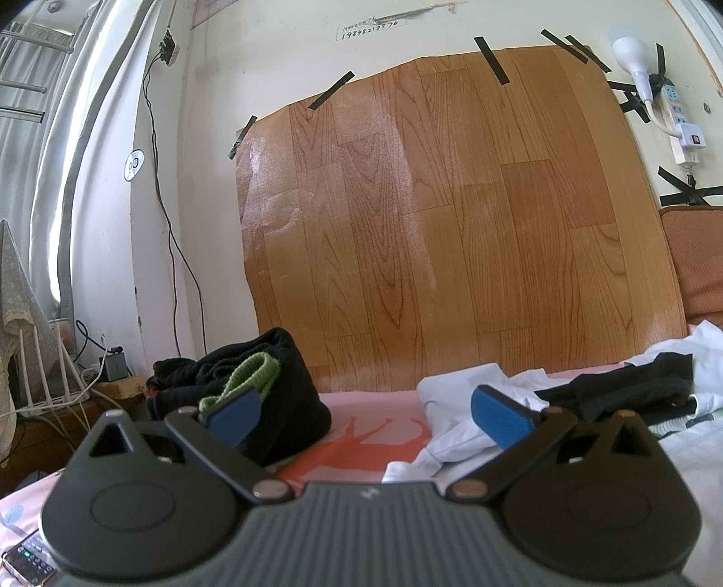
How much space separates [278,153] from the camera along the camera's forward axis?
479mm

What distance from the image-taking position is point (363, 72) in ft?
1.40

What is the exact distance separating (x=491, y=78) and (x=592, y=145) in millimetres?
177

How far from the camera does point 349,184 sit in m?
0.46

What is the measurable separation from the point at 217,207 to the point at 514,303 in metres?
0.50

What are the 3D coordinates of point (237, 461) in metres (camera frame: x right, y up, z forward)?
(-0.031, -0.036, 0.069)

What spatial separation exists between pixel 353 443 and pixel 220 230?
410 millimetres

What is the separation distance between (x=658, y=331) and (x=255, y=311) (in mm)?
649

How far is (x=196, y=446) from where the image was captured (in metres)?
0.07

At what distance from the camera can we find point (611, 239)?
38.4 cm

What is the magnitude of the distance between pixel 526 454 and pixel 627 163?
1.692 feet

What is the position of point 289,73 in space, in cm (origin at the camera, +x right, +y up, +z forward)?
(-13.4, 39.5, 45.4)

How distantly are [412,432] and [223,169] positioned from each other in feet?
1.66

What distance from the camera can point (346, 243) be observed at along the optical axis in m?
0.48

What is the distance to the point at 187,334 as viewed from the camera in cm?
54.1

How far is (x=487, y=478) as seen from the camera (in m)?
0.06

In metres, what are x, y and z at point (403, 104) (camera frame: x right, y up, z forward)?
(0.050, 0.298, 0.425)

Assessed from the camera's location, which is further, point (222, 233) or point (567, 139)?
point (222, 233)

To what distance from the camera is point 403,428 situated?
1.146 ft
